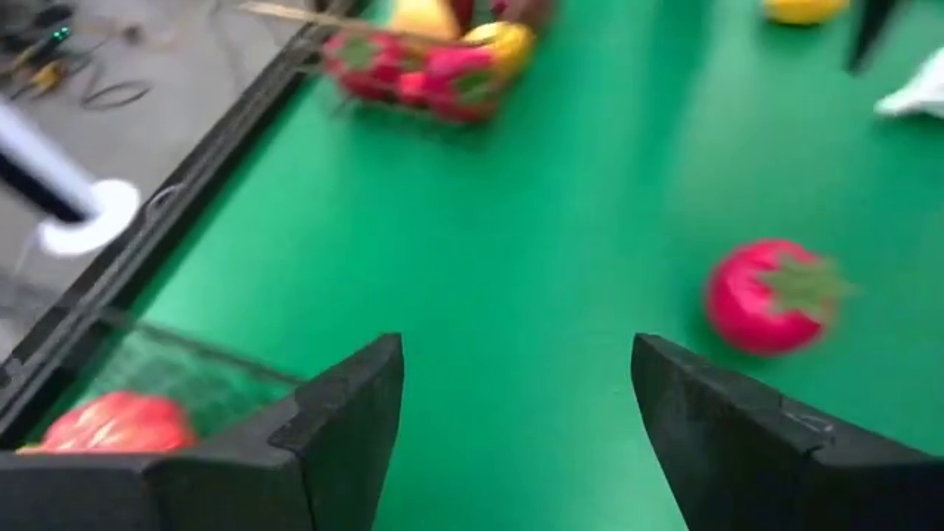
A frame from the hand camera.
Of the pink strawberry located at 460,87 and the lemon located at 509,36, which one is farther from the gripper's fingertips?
lemon
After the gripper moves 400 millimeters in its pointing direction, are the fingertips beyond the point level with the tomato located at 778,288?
Yes.
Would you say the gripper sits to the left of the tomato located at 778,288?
Yes.
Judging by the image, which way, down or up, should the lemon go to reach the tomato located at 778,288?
down
